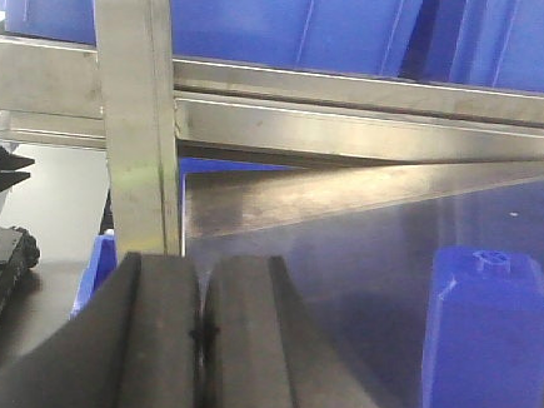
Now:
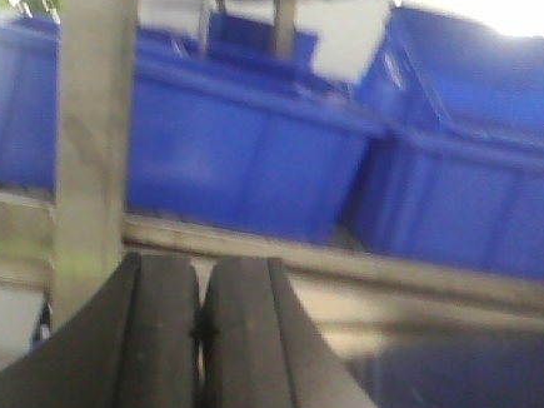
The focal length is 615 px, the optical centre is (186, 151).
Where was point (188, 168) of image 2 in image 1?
[237, 5]
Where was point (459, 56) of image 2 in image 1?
out of view
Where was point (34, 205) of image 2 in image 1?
[74, 49]
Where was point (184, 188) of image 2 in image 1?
[234, 28]
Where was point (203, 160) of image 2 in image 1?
out of view
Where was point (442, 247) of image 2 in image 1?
[528, 67]
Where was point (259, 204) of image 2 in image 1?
[318, 41]
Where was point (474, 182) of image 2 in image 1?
out of view
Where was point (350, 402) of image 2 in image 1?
on the gripper
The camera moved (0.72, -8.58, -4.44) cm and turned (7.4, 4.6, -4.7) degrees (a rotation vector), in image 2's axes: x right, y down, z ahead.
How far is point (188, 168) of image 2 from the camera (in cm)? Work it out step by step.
Match in image 1: (237, 5)
Lens distortion: small
Without the rotation = (237, 5) rotated by (-7.4, -4.6, 4.7) degrees = (195, 90)
Disparity in y = 90 - 168 = -78 px
Pixels from centre = 90 - 151 = -61 px
Depth = (focal length * move down - pixels from centre * move ahead) / disparity = (615 * (-8.58) - (-61) * (-4.44)) / (-78) = (-5276.7 - 270.84) / (-78) = -5547.54 / (-78) = 71.1 cm
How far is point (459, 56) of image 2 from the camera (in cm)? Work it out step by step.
Match in image 1: out of view, so can't triangulate
Estimated depth ≈ 98.9 cm
